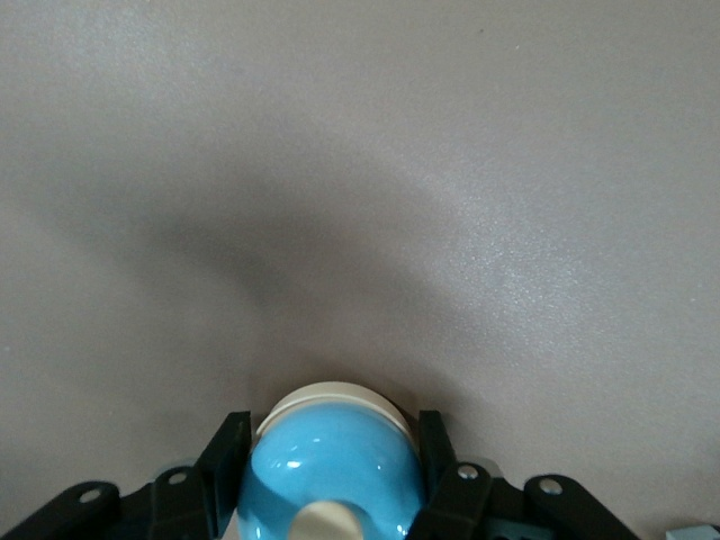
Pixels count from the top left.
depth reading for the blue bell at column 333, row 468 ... 11.9 centimetres.
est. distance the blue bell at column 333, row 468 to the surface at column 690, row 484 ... 12.7 centimetres.
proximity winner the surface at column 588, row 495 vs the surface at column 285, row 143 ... The surface at column 588, row 495.
